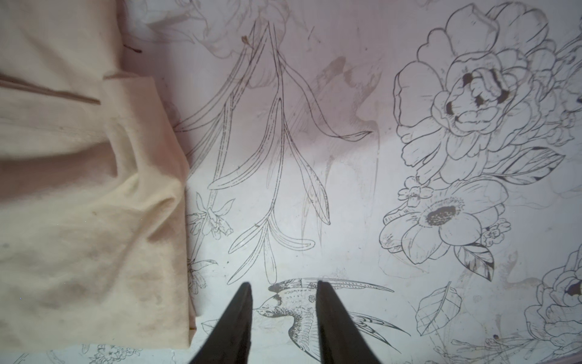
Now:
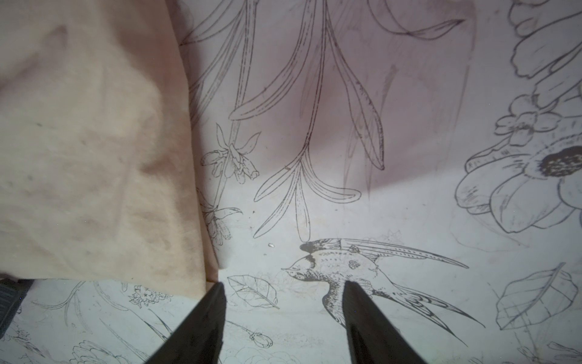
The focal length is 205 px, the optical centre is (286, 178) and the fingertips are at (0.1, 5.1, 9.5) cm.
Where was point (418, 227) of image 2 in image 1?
[357, 264]
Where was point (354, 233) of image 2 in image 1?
[311, 273]
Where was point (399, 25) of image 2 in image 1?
[333, 131]
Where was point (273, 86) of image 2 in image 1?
[245, 166]
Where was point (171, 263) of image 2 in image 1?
[159, 317]
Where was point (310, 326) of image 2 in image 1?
[278, 358]
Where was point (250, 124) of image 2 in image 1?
[226, 192]
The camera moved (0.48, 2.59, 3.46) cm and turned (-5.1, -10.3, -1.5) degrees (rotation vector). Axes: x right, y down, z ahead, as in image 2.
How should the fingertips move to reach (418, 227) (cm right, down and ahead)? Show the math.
Same point in image 1: (357, 264)
Lens distortion: small, but non-square pixels can throw off triangulation
Depth by eye: about 13.0 cm
Right of the camera: about 8.4 cm
Down from the camera: about 2.9 cm
Offset = (right, down, depth) - fingertips = (8.4, 2.9, 13.0) - (0.1, 5.1, 9.5) = (8.3, -2.2, 3.5) cm
Would the fingertips close on that exact spot? no
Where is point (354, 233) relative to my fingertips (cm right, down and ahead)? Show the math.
Same point in image 1: (311, 273)
Lens distortion: small, but non-square pixels can throw off triangulation
Depth by eye: about 13.9 cm
Right of the camera: about 4.6 cm
Down from the camera: about 3.5 cm
Offset = (right, down, depth) - fingertips = (4.6, 3.5, 13.9) - (0.1, 5.1, 9.5) = (4.5, -1.6, 4.4) cm
Would the fingertips close on that exact spot? no
